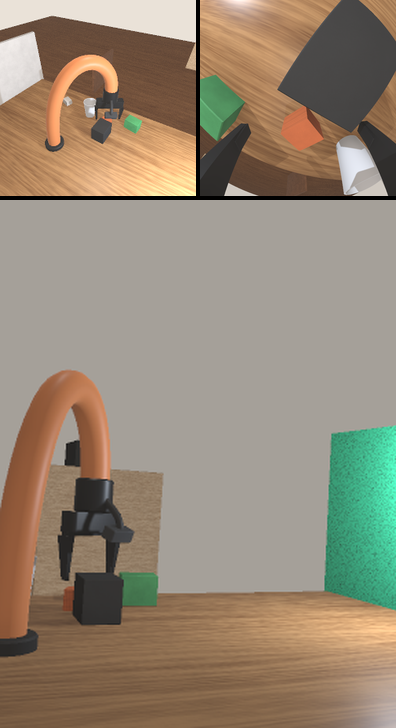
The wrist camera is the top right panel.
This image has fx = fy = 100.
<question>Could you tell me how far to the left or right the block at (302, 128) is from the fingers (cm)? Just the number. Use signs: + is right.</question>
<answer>-0.2</answer>
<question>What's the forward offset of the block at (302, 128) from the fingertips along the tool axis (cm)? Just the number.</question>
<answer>2.2</answer>
